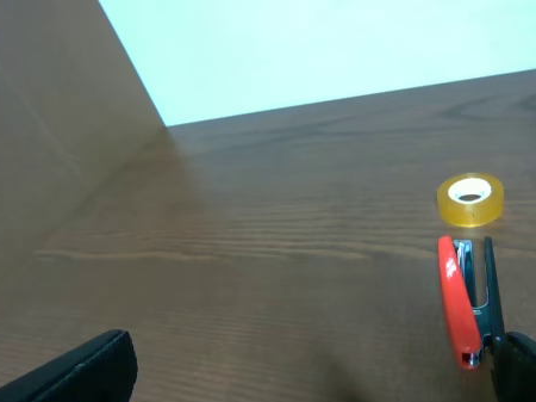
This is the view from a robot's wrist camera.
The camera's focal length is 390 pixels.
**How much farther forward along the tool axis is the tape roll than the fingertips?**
24.6 cm along the approach axis.

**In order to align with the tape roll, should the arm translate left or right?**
Looks like right.

